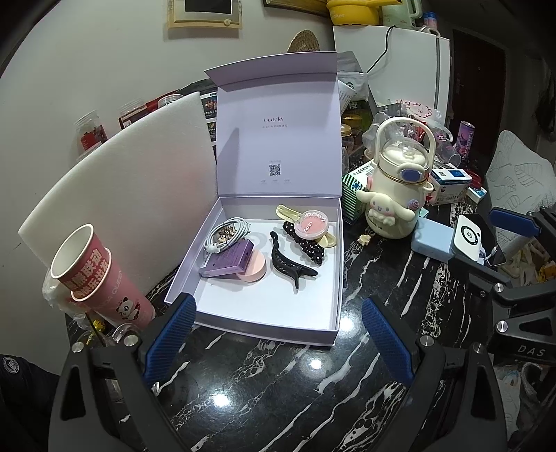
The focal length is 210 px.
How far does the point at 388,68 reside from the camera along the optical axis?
58.3 cm

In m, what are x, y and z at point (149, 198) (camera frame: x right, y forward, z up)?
(-0.187, 0.271, 0.055)

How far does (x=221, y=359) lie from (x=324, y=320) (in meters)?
0.146

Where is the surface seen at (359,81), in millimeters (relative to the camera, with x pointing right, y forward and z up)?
(202, 392, 377)

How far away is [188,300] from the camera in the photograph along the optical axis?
101 mm

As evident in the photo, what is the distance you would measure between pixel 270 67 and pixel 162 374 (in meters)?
0.404

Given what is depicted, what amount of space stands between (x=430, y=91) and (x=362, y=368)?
946mm

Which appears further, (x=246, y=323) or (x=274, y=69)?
(x=274, y=69)

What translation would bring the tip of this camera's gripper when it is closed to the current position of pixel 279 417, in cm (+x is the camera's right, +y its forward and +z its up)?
(0.4, 5.1, -17.8)

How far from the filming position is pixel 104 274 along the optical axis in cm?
19.1

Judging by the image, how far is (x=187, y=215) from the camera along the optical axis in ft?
1.122

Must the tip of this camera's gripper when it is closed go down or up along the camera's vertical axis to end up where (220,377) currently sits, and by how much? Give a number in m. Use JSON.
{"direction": "down", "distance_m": 0.147}

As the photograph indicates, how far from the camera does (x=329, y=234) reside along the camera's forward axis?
0.334 m

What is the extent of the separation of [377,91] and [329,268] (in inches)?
33.32

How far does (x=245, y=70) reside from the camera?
28.6 cm

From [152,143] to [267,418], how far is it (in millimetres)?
383

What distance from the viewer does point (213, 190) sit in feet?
1.239

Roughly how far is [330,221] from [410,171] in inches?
7.07

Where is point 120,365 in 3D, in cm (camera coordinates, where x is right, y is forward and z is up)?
(-5.5, 4.9, -4.5)

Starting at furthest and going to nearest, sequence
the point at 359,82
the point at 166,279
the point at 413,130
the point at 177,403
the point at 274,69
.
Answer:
the point at 413,130, the point at 359,82, the point at 166,279, the point at 274,69, the point at 177,403

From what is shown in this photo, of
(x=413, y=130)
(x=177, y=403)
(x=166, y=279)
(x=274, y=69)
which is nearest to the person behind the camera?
(x=177, y=403)

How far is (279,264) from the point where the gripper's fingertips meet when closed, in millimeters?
181

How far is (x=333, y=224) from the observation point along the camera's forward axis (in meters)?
0.377

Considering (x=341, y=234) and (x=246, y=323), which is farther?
(x=341, y=234)

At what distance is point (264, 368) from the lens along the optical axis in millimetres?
229

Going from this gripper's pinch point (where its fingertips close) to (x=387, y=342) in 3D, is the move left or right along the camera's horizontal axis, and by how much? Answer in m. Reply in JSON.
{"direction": "right", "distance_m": 0.049}

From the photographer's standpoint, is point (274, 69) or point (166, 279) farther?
point (166, 279)
